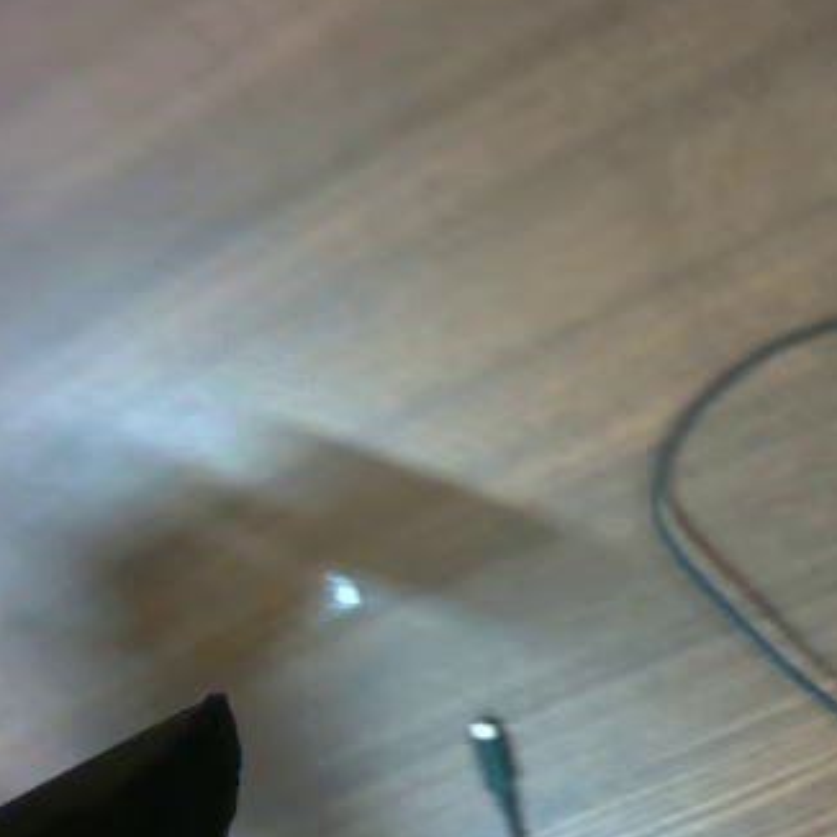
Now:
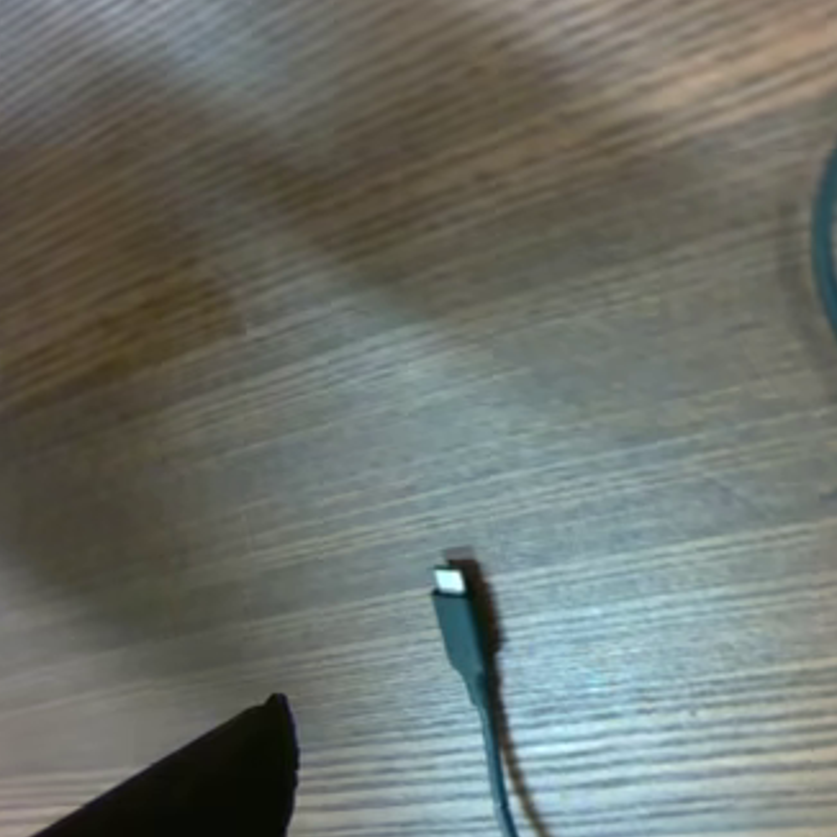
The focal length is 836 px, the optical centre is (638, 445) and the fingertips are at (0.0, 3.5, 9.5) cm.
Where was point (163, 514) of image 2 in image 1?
[290, 727]
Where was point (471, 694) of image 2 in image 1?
[498, 808]
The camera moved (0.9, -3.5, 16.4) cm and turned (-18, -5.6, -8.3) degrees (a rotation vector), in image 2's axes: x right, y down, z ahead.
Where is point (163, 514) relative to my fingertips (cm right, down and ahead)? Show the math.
In image 1: (290, 727)
Lens distortion: small
With the camera's turn undone = (290, 727) rotated by (18, 5.6, 8.3) degrees = (380, 408)
Disparity in x = 380 − 163 = 217 px
Pixels from centre = 380 − 638 = -258 px
Depth = (focal length × move right − pixels from centre × move ahead) / disparity = (836 × 0.9 − (-258) × 16.4) / 217 = (752.4 − (-4231.2)) / 217 = 4983.6 / 217 = 23.0 cm
Right of the camera = (x − centre x) × depth / focal length = (163 − 638) × 23.0 / 836 = -13.1 cm
Down from the camera = (y − centre y) × depth / focal length = (514 − 445) × 23.0 / 836 = 1.9 cm
From the fingertips = (right, down, depth) − fingertips = (-13.1, 1.9, 23.0) − (0.0, 3.5, 9.5) = (-13.1, -1.6, 13.5) cm
Between the fingers? no
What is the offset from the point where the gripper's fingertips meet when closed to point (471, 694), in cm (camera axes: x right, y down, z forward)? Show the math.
In image 1: (498, 808)
Lens distortion: small
With the camera's turn undone = (498, 808) rotated by (18, 5.6, 8.3) degrees = (560, 507)
Disparity in y = 507 − 694 = -187 px
Pixels from centre = 507 − 445 = 62 px
Depth = (focal length × move down − pixels from centre × move ahead) / disparity = (836 × (-3.5) − 62 × 16.4) / (-187) = (-2926 − 1016.8) / (-187) = -3942.8 / (-187) = 21.1 cm
Right of the camera = (x − centre x) × depth / focal length = (471 − 638) × 21.1 / 836 = -4.2 cm
Down from the camera = (y − centre y) × depth / focal length = (694 − 445) × 21.1 / 836 = 6.3 cm
From the fingertips = (right, down, depth) − fingertips = (-4.2, 6.3, 21.1) − (0.0, 3.5, 9.5) = (-4.2, 2.8, 11.6) cm
Between the fingers? no
